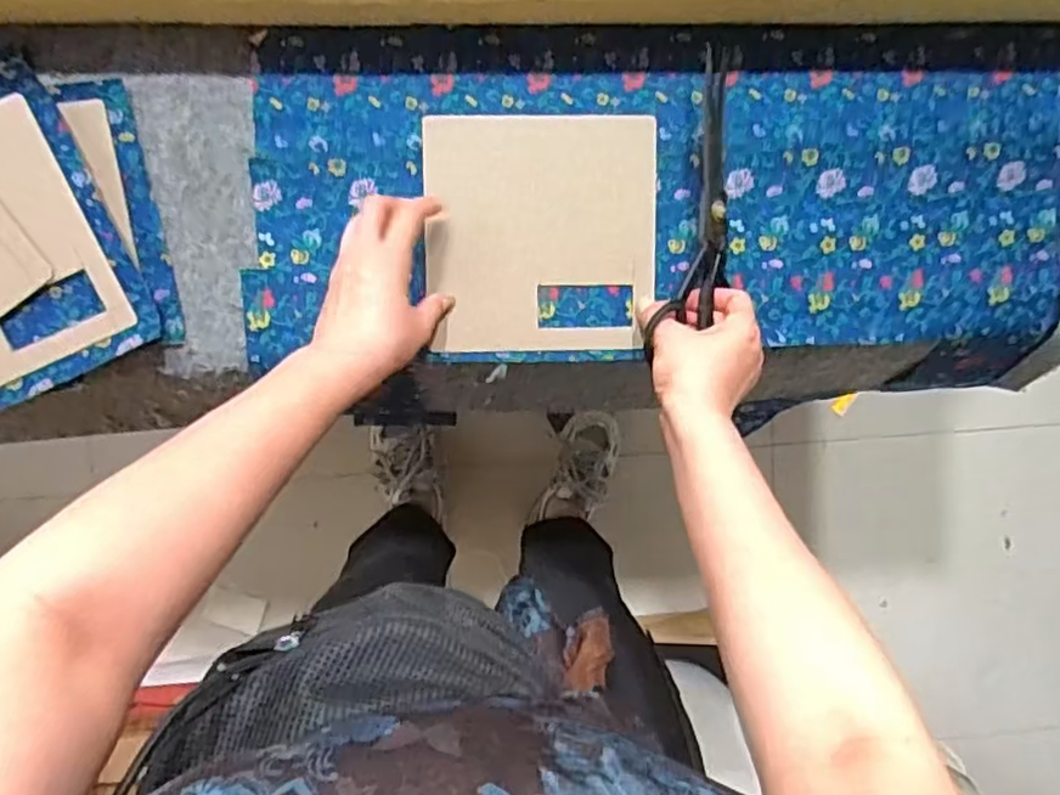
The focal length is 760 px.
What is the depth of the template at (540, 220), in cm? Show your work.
Edges: (543, 114), (541, 352)
Actual size ≈ 18.5 cm
Size in the image = √((543 − 541)² + (352 − 114)²) = 238 px
Distance = focal length × actual size ÷ size in the image = 760 × 18.5 ÷ 238 = 59.1 cm
